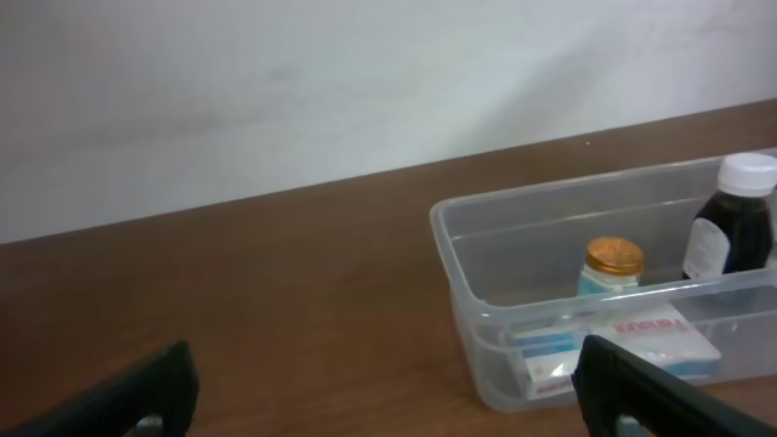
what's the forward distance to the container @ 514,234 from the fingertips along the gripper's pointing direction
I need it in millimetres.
around 218mm

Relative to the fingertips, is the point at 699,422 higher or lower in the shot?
lower

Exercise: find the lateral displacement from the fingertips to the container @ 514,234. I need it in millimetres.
104mm right

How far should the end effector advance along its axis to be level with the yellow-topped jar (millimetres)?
around 182mm

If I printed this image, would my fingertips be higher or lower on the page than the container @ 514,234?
lower

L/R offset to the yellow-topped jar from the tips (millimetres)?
171mm right

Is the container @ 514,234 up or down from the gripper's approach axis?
down

